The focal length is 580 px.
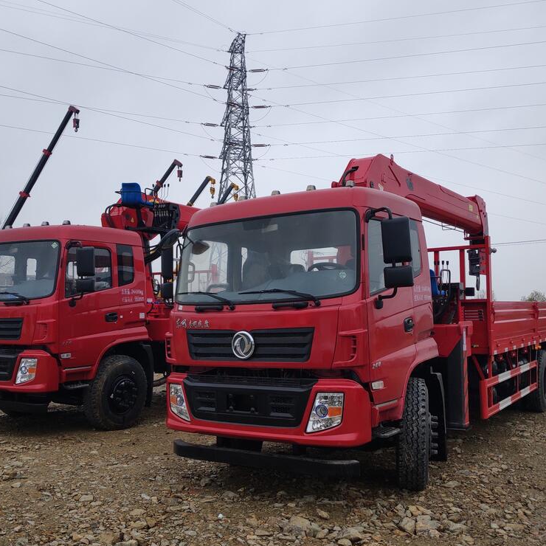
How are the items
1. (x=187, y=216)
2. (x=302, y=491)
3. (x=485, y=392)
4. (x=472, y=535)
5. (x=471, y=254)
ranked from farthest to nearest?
(x=187, y=216) → (x=471, y=254) → (x=485, y=392) → (x=302, y=491) → (x=472, y=535)

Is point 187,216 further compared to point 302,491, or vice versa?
point 187,216

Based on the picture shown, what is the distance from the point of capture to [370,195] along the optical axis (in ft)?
15.5

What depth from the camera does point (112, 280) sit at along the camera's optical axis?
7.75m

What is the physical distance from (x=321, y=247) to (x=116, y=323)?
407cm

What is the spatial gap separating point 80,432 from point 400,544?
15.7ft

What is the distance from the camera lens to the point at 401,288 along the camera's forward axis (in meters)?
4.91

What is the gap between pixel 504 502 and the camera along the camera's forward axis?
482 cm

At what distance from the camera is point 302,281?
4577mm

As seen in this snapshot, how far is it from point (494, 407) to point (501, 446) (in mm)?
452

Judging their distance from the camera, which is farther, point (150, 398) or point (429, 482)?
point (150, 398)

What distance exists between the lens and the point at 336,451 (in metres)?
5.38

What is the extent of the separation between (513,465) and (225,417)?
3.19 metres

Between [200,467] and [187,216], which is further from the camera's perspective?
[187,216]

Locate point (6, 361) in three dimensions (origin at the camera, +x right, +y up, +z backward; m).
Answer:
(-3.20, -1.07, -6.94)

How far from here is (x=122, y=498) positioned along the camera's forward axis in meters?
4.85

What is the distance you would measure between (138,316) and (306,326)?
170 inches

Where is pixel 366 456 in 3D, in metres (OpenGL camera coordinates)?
(0.96, -1.89, -5.98)

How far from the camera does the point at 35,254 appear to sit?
23.6ft

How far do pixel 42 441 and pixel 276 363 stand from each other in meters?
3.96

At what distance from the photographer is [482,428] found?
7.67 m

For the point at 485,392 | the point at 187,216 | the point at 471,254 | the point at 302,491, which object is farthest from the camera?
the point at 187,216

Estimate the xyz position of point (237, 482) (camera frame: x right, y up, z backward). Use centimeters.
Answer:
(-32, -188, -521)
